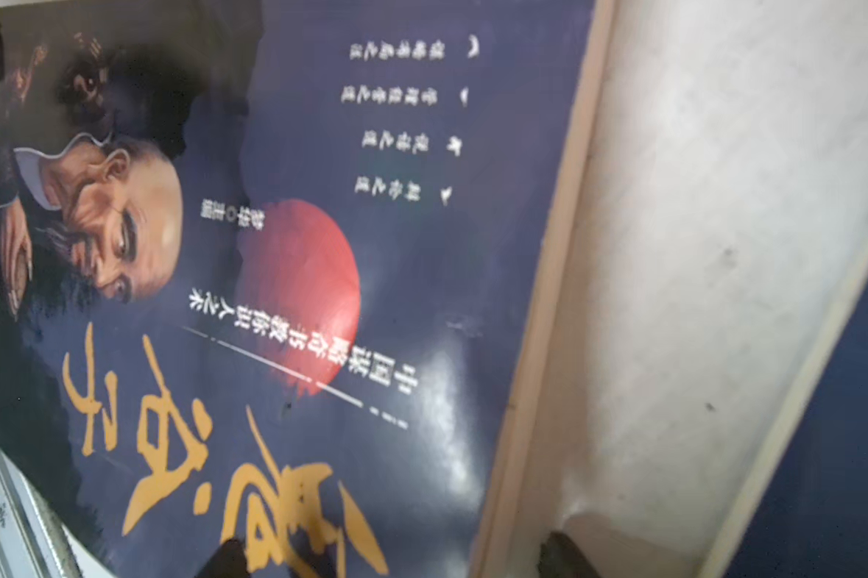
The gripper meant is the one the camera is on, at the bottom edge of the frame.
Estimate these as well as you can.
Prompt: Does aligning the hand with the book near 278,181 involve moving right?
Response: No

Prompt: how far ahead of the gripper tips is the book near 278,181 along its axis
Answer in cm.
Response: 4.2cm

